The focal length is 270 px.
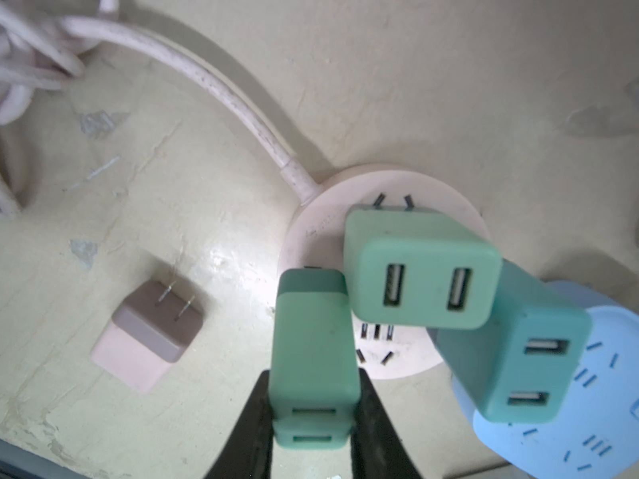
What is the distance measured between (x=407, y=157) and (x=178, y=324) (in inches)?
5.86

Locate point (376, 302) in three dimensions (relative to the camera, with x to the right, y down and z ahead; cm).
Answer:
(1.6, 1.7, 7.8)

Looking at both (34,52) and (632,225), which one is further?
(632,225)

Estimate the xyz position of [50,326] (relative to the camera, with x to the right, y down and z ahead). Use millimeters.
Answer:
(-174, 52, 169)

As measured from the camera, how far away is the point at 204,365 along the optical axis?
17.7 cm

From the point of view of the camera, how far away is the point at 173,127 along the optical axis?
0.13 m

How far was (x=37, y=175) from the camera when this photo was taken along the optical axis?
0.14 metres

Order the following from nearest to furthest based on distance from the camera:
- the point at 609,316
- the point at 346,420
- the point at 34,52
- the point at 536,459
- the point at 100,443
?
the point at 346,420 → the point at 34,52 → the point at 609,316 → the point at 536,459 → the point at 100,443

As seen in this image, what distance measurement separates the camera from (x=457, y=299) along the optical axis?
79mm

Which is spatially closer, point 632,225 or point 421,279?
point 421,279

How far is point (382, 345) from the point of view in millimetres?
134

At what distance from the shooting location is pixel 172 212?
0.15m

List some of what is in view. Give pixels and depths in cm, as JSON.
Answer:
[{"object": "round pink socket", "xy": [318, 216], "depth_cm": 11.6}, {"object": "green plug", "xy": [312, 344], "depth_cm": 8.1}]

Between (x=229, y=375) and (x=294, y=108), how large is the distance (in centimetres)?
15.9

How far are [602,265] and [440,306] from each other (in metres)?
0.14

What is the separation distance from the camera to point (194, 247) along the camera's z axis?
15.3cm

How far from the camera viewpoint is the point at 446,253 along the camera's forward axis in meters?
0.07

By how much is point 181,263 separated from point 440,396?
18.4 centimetres
